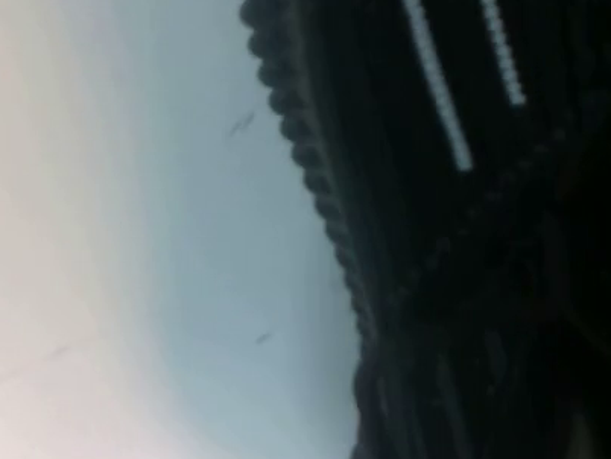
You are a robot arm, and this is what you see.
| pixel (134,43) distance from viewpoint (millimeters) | 216 |
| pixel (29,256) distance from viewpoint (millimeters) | 229 |
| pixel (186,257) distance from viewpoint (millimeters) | 233 |
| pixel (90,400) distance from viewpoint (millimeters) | 243 |
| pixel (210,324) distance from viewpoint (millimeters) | 239 |
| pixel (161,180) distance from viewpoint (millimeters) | 226 |
